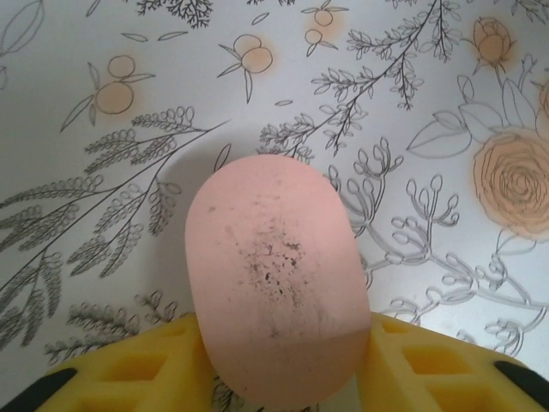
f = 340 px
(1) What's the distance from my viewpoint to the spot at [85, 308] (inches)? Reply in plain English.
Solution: The spot at [85, 308] sits 3.7 in from the camera.
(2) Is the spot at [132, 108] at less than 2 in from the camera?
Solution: No
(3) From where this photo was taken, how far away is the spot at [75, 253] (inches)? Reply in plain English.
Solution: Relative to the camera, the spot at [75, 253] sits at a depth of 3.7 in.
